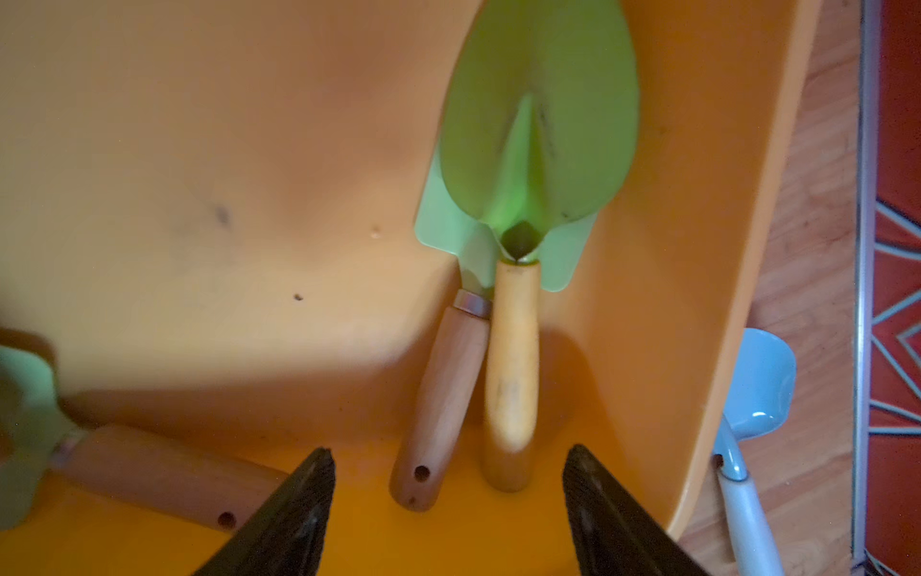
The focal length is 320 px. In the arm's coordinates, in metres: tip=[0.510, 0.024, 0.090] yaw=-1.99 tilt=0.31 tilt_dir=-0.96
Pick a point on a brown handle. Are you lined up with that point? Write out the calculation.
Brown handle: pixel (440, 398)
Going straight down, the gripper lands at: (435, 385)
Error right in the image ~ 0.002 m
Error up in the image ~ -0.005 m
Image right, in the arm's axes = (cos(yaw), sin(yaw)) = (cos(-1.99), sin(-1.99)) = (-0.407, -0.913)
Image up, in the arm's axes = (-sin(yaw), cos(yaw)) = (0.913, -0.407)
Move = error right * image right + error up * image up = 0.002 * (-0.407, -0.913) + (-0.005) * (0.913, -0.407) = (-0.005, 0.000) m
Goal = tip + move = (0.510, 0.024) + (-0.005, 0.000) = (0.505, 0.024) m
Distance to move = sqrt((-0.005)**2 + 0.000**2) = 0.005 m
Lined up (within 0.02 m)? 0.005 < 0.02, so yes
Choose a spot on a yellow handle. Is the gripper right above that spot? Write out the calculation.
Yellow handle: pixel (513, 358)
Going straight down, the gripper lands at: (435, 385)
Error right in the image ~ 0.032 m
Error up in the image ~ 0.013 m
Image right, in the arm's axes = (cos(yaw), sin(yaw)) = (cos(-1.99), sin(-1.99)) = (-0.407, -0.913)
Image up, in the arm's axes = (-sin(yaw), cos(yaw)) = (0.913, -0.407)
Move = error right * image right + error up * image up = 0.032 * (-0.407, -0.913) + 0.013 * (0.913, -0.407) = (-0.001, -0.035) m
Goal = tip + move = (0.510, 0.024) + (-0.001, -0.035) = (0.509, -0.011) m
Distance to move = sqrt((-0.001)**2 + (-0.035)**2) = 0.035 m
Lined up (within 0.02 m)? 0.035 >= 0.02, so no
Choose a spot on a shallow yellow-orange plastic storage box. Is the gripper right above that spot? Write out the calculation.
Shallow yellow-orange plastic storage box: pixel (198, 138)
Going straight down, the gripper lands at: (435, 385)
Error right in the image ~ -0.086 m
Error up in the image ~ 0.093 m
Image right, in the arm's axes = (cos(yaw), sin(yaw)) = (cos(-1.99), sin(-1.99)) = (-0.407, -0.913)
Image up, in the arm's axes = (-sin(yaw), cos(yaw)) = (0.913, -0.407)
Move = error right * image right + error up * image up = -0.086 * (-0.407, -0.913) + 0.093 * (0.913, -0.407) = (0.120, 0.041) m
Goal = tip + move = (0.510, 0.024) + (0.120, 0.041) = (0.630, 0.065) m
Distance to move = sqrt(0.120**2 + 0.041**2) = 0.127 m
Lined up (within 0.02 m)? 0.127 >= 0.02, so no
